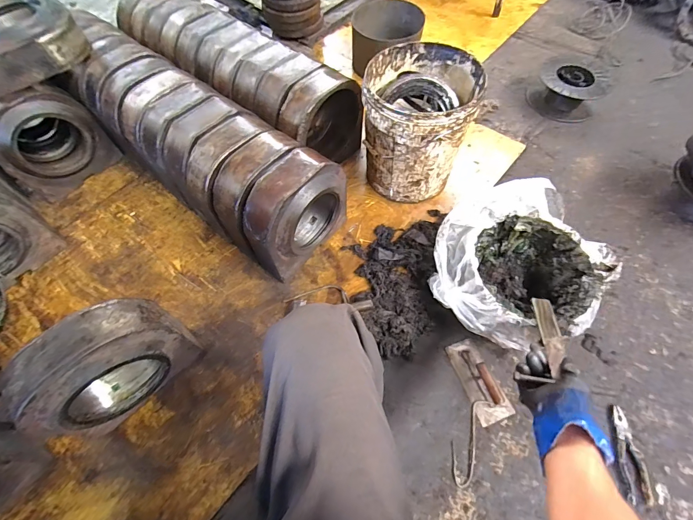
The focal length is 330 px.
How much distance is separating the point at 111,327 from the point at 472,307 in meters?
0.735

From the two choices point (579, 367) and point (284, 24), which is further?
point (284, 24)

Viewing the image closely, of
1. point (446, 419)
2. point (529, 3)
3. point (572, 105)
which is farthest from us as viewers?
point (529, 3)

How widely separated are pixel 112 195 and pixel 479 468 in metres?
1.328

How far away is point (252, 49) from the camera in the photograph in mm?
1016

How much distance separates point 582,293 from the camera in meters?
0.763

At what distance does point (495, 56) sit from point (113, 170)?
1.656m

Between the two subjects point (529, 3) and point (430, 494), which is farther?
point (529, 3)

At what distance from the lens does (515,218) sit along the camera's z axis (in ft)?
2.830

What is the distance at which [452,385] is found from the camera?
83.2cm

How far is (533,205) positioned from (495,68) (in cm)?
91.7

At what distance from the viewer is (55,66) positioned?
39.40 inches

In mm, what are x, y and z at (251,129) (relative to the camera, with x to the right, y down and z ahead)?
(-241, -331, 843)

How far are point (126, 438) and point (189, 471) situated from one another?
0.546ft

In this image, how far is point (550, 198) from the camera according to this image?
90.5 cm

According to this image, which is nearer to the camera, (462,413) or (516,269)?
(462,413)

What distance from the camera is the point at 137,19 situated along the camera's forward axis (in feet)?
4.024

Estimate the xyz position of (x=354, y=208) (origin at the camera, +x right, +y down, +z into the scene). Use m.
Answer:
(0.025, -0.168, 1.092)

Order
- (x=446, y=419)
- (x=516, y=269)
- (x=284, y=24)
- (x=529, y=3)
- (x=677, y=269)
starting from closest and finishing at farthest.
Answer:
(x=446, y=419)
(x=516, y=269)
(x=677, y=269)
(x=284, y=24)
(x=529, y=3)

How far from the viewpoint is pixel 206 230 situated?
104.7cm

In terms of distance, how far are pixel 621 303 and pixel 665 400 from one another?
0.823ft

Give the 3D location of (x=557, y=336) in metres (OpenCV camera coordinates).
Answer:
(0.419, 0.152, 0.671)

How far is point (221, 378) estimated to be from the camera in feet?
2.703
